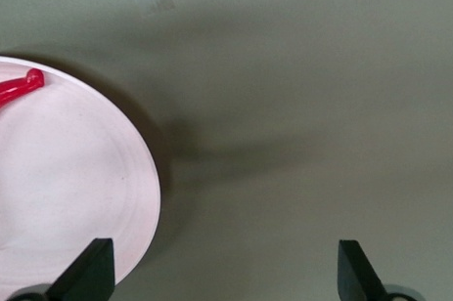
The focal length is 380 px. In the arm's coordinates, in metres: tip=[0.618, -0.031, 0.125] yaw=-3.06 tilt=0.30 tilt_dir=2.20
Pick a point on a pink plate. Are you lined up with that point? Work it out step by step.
Pink plate: at (65, 178)
Where the gripper would land: (209, 129)
Offset right in the image ≈ -0.108 m
Offset up in the image ≈ -0.028 m
Image right, in the arm's axes = (cos(yaw), sin(yaw)) = (cos(-3.06), sin(-3.06)) = (-0.997, -0.082)
Image up, in the arm's axes = (-sin(yaw), cos(yaw)) = (0.082, -0.997)
Move = offset right * image right + offset up * image up = -0.108 * (-0.997, -0.082) + (-0.028) * (0.082, -0.997) = (0.105, 0.037) m
Goal = tip + move = (0.618, -0.031) + (0.105, 0.037) = (0.723, 0.006) m
Distance to move = sqrt(0.105^2 + 0.037^2) = 0.111 m
Lined up (within 0.02 m)? 0.111 >= 0.02, so no
